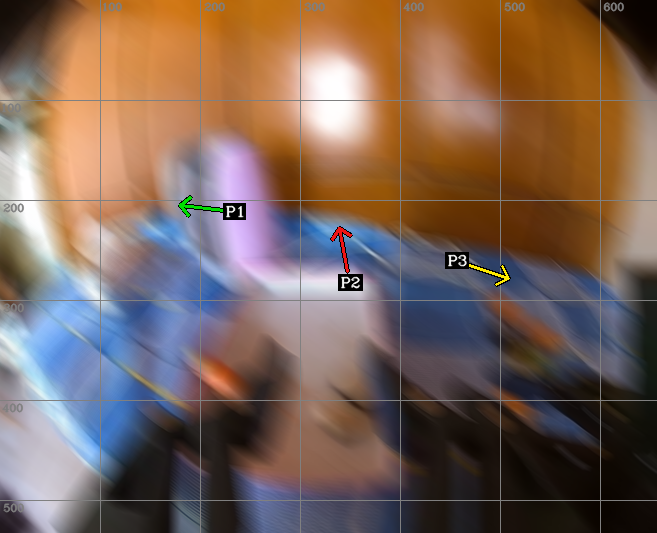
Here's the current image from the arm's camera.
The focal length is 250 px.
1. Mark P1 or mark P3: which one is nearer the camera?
mark P1
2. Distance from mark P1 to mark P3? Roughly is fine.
22 inches
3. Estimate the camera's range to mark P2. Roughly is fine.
21 inches
